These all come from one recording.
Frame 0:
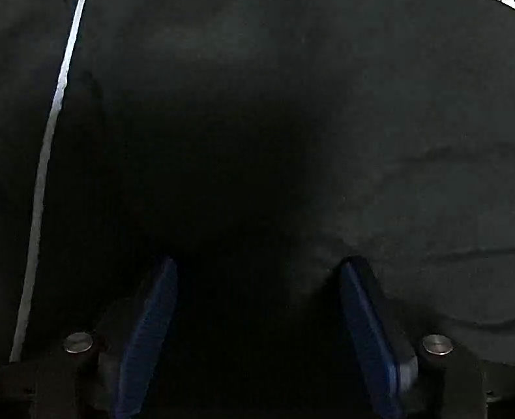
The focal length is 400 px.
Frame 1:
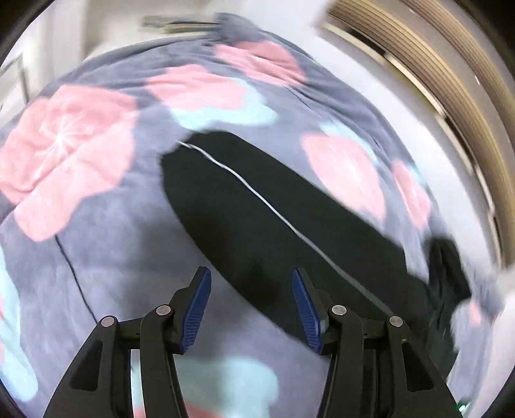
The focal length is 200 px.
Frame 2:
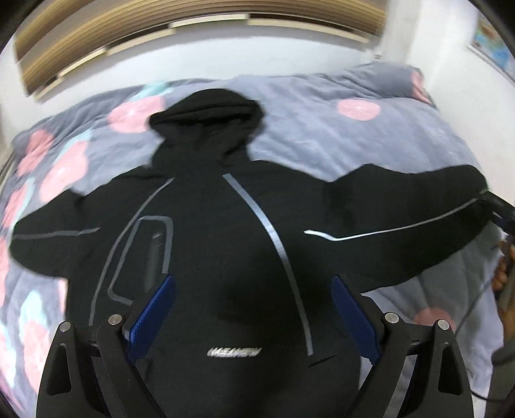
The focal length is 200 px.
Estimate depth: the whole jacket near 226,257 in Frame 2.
Around 31.1 cm.
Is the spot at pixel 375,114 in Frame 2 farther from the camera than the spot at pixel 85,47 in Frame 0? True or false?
True.
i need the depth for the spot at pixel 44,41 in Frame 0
Around 11.7 cm.
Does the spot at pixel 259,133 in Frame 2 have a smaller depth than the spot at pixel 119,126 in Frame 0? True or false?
False.
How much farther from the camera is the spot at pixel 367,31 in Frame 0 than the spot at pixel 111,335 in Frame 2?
6.7 cm.
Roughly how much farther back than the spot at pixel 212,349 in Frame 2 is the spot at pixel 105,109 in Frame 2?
Around 28.8 cm.
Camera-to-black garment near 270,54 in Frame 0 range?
Around 11.9 cm.
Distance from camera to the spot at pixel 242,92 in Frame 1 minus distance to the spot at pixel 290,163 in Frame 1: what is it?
Around 5.4 cm.
